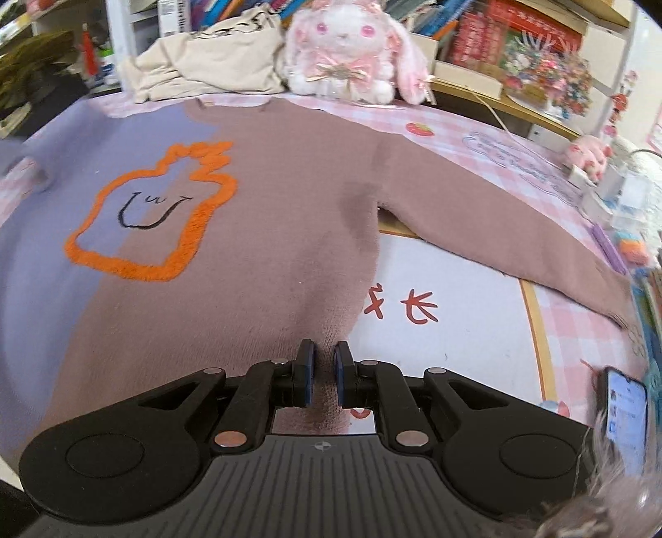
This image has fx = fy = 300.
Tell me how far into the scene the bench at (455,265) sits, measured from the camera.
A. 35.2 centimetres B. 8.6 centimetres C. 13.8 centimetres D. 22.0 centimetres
D.
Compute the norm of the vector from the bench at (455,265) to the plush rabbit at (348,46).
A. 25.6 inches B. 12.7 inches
B.
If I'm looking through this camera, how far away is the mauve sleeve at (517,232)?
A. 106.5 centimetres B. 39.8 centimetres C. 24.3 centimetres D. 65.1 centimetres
C.
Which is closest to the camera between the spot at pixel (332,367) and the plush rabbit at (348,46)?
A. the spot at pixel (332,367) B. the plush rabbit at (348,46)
A.
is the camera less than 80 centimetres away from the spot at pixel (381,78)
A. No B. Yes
B.
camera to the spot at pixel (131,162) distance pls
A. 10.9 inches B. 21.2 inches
A.
